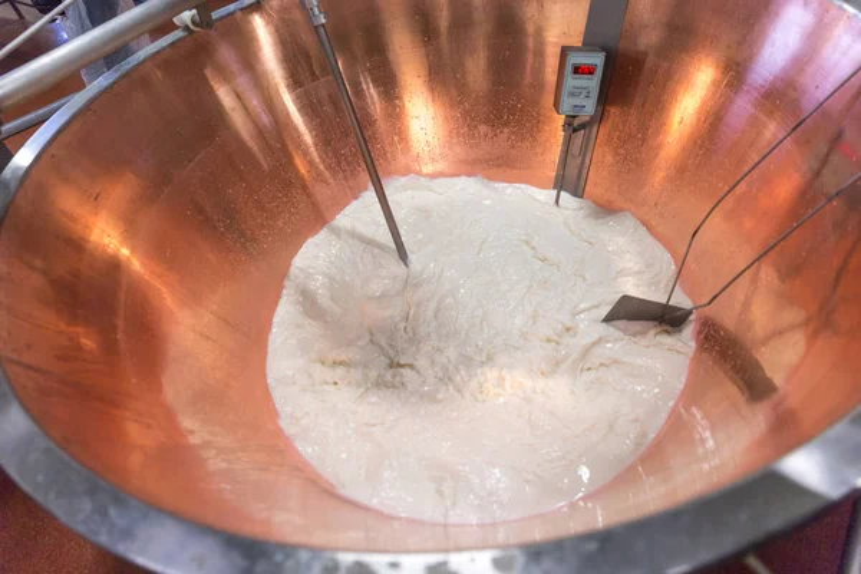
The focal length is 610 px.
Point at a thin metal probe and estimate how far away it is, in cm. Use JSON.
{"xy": [563, 157], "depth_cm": 132.5}
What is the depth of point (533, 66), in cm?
129.8
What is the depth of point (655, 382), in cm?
98.9
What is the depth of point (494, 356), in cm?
103.8
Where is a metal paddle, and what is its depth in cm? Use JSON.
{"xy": [682, 313], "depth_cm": 105.4}
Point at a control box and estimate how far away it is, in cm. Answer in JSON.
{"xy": [579, 81], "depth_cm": 118.2}
